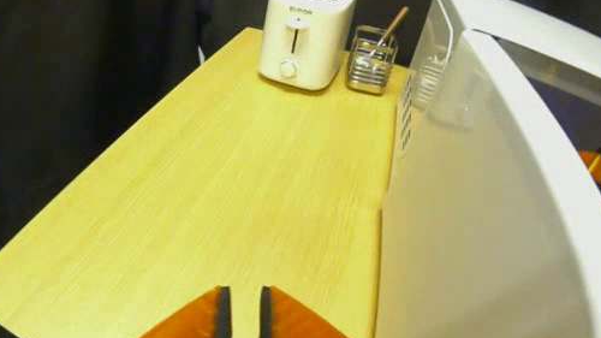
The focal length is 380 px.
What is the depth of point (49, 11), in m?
0.439
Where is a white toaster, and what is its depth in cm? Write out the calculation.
Location: (304, 33)
Endpoints: (264, 24), (345, 42)
Size in the image = √((345 − 264)² + (42 − 24)²) = 83 px
True size ≈ 13.2 cm
Distance from the camera = focal length × true size / size in the image = 380 × 13.2 / 83 = 60.4 cm
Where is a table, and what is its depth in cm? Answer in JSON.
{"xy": [204, 205], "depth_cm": 38.3}
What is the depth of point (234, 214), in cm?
37.8
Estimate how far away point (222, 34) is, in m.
0.875
